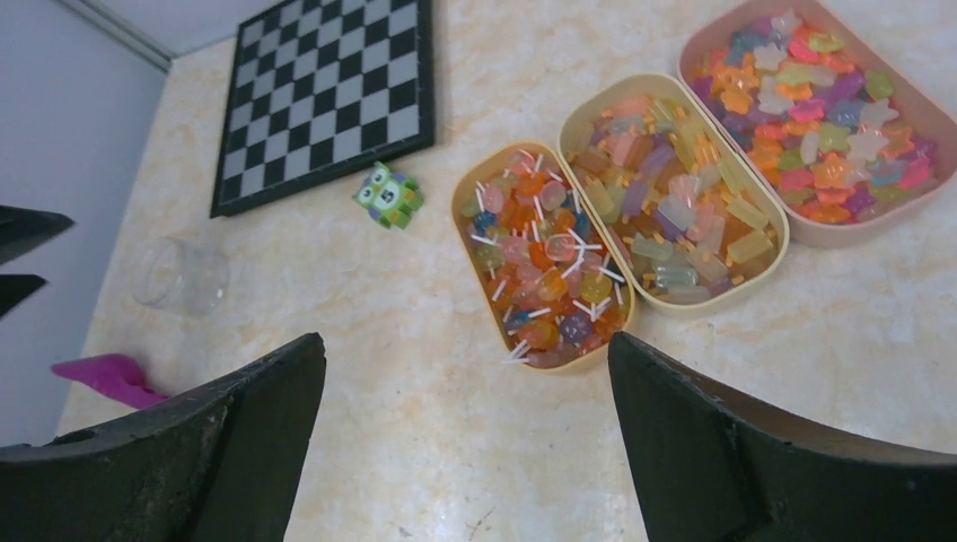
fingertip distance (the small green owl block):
14.0 in.
